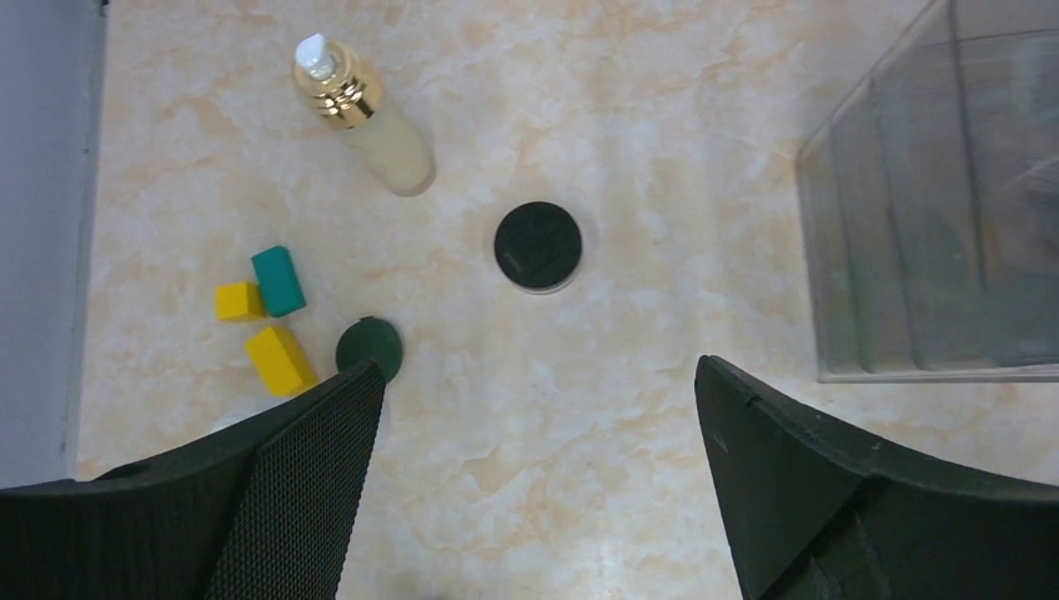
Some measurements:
**Question:** Is the white bottle more than 50 mm in width?
**Answer:** No.

**Question:** Who's farther from the camera here, the white bottle or the dark green round disc at pixel 369,343?
**Answer:** The dark green round disc.

